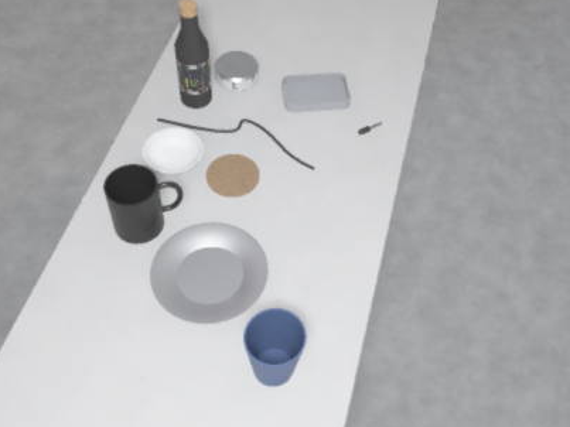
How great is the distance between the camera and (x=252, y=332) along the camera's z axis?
3.654ft

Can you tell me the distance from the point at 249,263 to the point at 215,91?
15.67 inches

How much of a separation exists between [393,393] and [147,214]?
84.5 centimetres

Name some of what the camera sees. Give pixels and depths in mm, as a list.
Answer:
- plate (208, 273): 1252 mm
- can (236, 71): 1464 mm
- mug (133, 190): 1290 mm
- bottle (193, 58): 1343 mm

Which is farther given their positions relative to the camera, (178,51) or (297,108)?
(297,108)

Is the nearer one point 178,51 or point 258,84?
point 178,51

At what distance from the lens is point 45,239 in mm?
1998

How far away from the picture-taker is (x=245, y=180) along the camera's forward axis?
4.456 ft

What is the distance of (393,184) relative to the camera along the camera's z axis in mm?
1367

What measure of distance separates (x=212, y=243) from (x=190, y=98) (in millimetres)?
311

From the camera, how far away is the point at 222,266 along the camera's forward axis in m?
1.26

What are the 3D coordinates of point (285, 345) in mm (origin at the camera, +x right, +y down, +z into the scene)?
(1, 201, 1167)

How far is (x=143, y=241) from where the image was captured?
1279 millimetres

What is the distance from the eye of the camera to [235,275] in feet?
4.11

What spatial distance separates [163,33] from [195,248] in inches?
52.72

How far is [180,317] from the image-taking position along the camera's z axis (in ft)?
3.92

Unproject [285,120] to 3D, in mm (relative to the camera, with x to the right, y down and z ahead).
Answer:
(0, -178, 1444)
